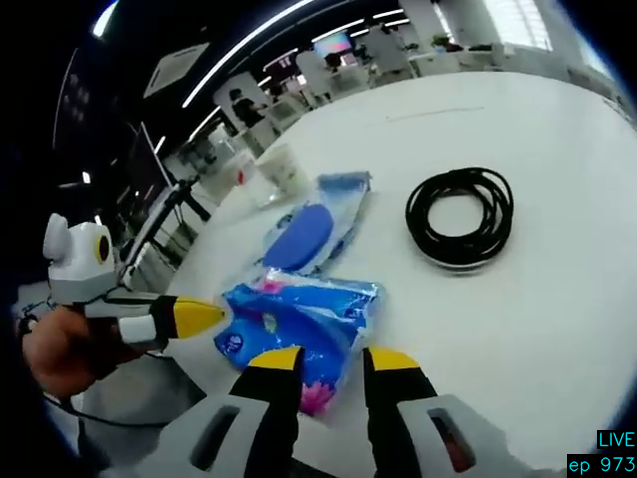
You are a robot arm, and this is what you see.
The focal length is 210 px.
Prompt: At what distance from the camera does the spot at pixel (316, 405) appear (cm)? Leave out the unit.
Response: 11.3

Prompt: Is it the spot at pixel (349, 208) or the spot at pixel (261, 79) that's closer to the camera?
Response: spot at pixel (349, 208)

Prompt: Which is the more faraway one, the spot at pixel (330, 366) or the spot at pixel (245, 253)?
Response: spot at pixel (245, 253)

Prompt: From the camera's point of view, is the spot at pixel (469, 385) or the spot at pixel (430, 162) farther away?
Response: spot at pixel (430, 162)

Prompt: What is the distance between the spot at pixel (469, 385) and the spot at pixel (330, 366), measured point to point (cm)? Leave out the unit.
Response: 9.7

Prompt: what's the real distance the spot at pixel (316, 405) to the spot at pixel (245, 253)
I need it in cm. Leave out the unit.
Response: 25.9

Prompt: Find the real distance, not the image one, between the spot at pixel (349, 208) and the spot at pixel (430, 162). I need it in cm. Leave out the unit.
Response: 13.7

